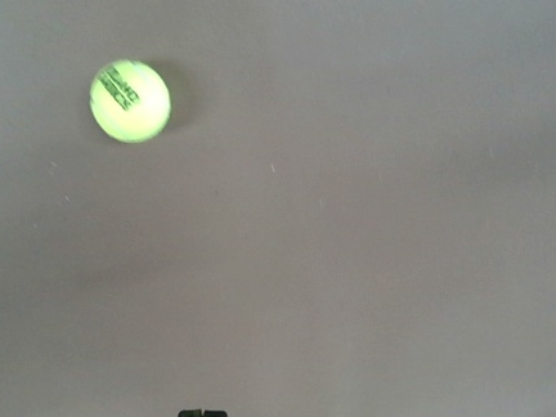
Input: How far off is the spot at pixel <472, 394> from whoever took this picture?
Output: Depth: 63.4cm.
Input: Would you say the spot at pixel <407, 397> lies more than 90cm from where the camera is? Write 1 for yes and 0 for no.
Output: 0
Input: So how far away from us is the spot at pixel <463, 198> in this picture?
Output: 54.2cm from the camera.
